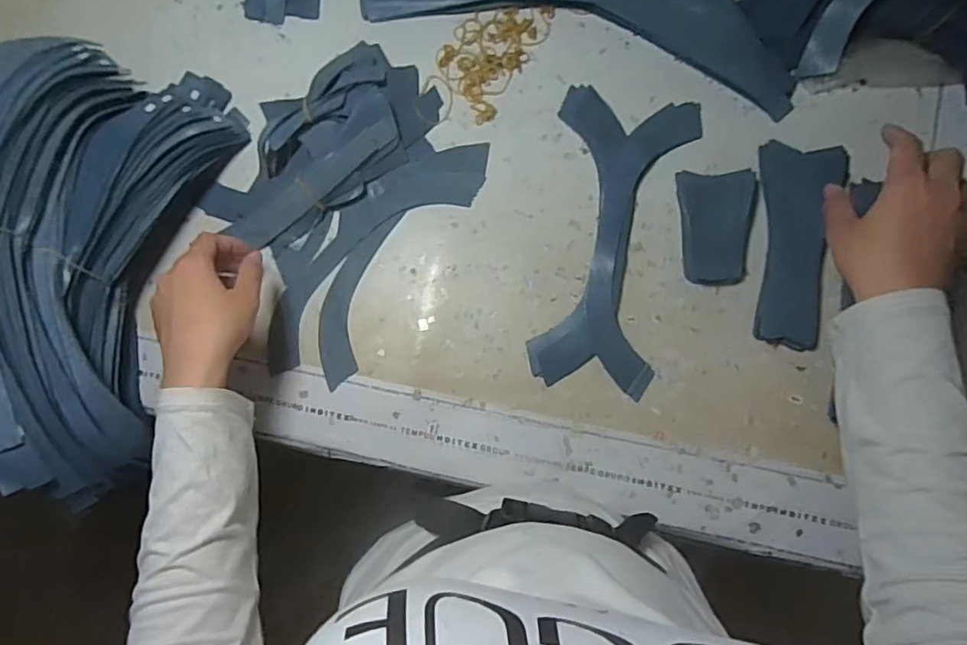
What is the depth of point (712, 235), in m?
0.480
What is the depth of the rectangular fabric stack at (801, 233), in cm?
47.8
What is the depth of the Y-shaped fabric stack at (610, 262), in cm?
49.4
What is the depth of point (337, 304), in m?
0.512
